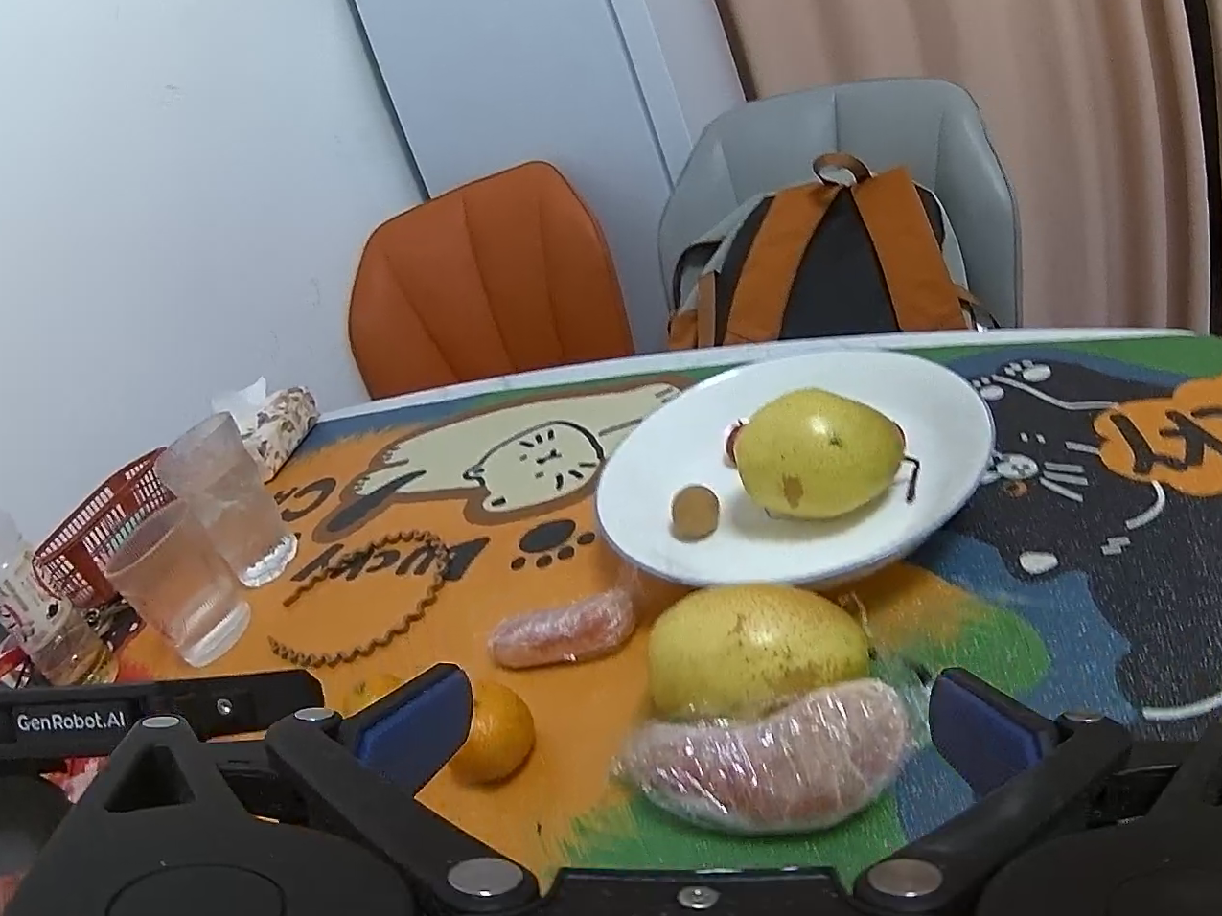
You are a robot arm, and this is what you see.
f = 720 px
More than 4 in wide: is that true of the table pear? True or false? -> false
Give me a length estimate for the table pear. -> 3 in
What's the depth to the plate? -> 16 in
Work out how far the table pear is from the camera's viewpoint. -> 9 in
